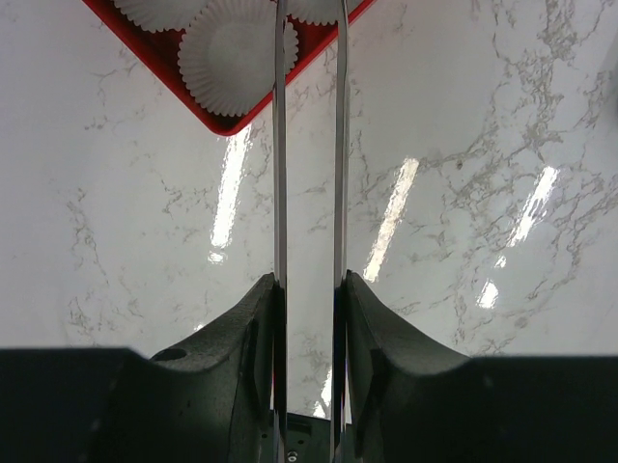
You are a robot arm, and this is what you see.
The side of the gripper that the red box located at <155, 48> is on is the left.
Compared with the fingertips, the white paper cup located at <326, 13> sits off to the side by 0.010 m to the right.
Measured along the approach axis, the fingertips are short of the red box by 0.175 m.
To be level with the white paper cup located at <326, 13>, the gripper must still advance 0.180 m.
